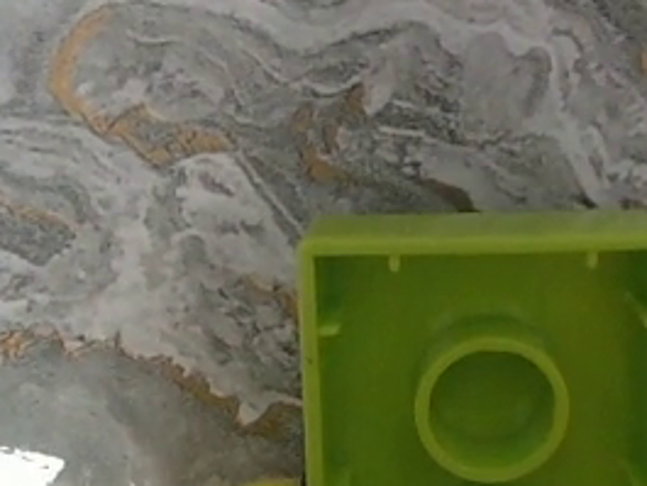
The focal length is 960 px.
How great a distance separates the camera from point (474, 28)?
8.6cm

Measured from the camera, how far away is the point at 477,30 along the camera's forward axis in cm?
8.6

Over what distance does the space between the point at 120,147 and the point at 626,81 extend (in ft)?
0.156

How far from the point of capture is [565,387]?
7.9 centimetres

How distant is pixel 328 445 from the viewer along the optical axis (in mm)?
84

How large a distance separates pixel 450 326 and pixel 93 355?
0.119 ft

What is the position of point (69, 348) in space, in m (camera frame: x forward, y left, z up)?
(0.097, 0.024, -0.010)

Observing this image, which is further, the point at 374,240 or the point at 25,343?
the point at 25,343

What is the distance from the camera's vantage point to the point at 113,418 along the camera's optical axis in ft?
0.324

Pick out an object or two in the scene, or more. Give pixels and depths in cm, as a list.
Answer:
- long lime green brick (491, 323): 8.0 cm

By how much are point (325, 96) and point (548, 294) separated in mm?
27

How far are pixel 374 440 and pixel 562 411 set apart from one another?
17 mm

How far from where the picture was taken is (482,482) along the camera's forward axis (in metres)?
0.085

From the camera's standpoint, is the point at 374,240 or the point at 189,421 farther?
the point at 189,421

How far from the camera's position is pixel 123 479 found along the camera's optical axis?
100 millimetres

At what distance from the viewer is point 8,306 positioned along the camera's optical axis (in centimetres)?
9.7

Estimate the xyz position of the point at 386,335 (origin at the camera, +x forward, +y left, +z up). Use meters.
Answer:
(0.082, -0.006, -0.008)
